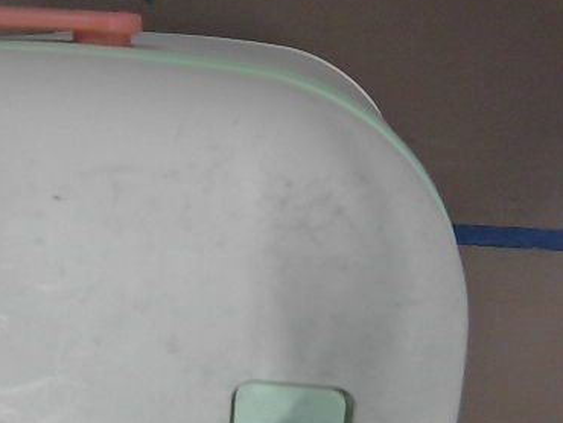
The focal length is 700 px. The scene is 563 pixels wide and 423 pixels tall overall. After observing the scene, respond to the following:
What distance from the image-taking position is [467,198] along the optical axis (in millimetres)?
320

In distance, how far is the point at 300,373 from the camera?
0.146 metres

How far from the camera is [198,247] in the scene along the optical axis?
0.140 meters

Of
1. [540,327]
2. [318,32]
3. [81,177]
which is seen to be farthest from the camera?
[540,327]

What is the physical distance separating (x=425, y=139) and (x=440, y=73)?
29mm

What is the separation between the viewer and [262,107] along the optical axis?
14.2 cm

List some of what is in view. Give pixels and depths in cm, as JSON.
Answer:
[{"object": "pale green button", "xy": [286, 413], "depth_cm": 14.8}]

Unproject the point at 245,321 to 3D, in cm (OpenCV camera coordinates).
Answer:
(-0.7, 2.3, 14.3)

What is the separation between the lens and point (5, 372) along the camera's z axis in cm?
14.8

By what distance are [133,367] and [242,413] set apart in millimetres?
25

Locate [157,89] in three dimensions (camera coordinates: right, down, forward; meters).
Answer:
(-0.025, -0.025, 0.144)

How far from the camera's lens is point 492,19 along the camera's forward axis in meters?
0.297

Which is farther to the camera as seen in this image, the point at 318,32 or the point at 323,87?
the point at 318,32

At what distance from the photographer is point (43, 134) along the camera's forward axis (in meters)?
0.140

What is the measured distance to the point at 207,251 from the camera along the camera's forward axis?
0.461 feet

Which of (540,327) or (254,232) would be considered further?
(540,327)

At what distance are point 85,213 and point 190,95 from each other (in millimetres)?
32

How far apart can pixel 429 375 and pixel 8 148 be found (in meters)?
0.099
